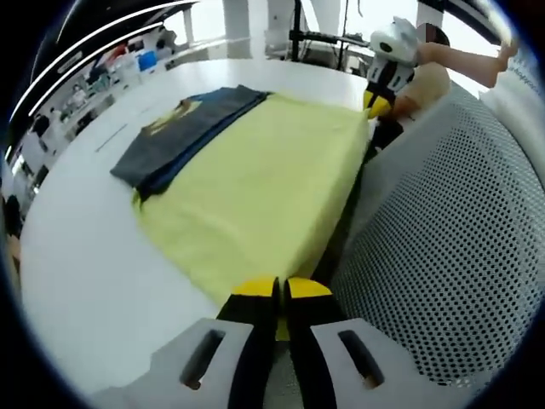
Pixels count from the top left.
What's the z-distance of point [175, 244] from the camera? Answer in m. 0.154 meters from the camera.
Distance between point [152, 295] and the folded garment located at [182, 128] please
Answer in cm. That's roughly 26.6 centimeters.
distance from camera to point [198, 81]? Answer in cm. That's 46.6 centimeters.
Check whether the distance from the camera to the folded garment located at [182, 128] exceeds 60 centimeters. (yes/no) No.
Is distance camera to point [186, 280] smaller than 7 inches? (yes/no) Yes.
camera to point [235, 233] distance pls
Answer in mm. Somewhere near 157 millimeters.
